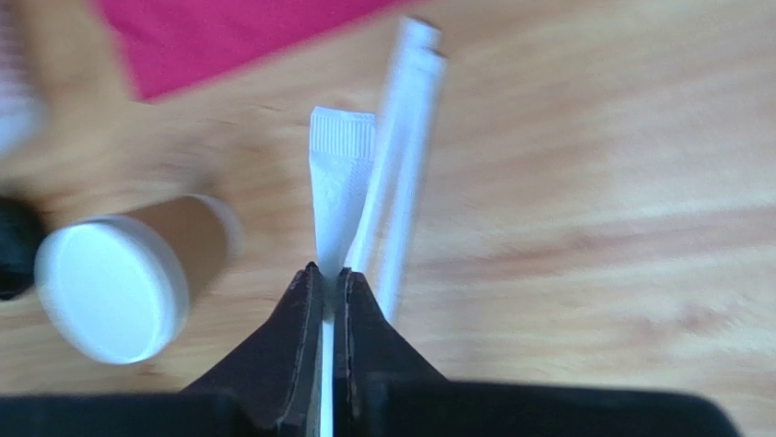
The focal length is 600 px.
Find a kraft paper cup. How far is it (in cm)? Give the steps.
Location: (120, 283)
Edges: (127, 212), (160, 349)
Size in pixels = √((160 - 127)² + (349 - 212)²) = 141 px
Real size ≈ 8.3 cm
Distance from the camera = focal length · real size / size in pixels = 600 · 8.3 / 141 = 35.3 cm
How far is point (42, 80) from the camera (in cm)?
46.9
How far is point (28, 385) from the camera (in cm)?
59.0
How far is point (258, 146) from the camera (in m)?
0.410
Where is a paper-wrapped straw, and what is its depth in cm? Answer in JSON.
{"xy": [343, 165], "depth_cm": 13.6}
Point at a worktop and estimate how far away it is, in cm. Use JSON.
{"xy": [644, 227], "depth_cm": 32.7}
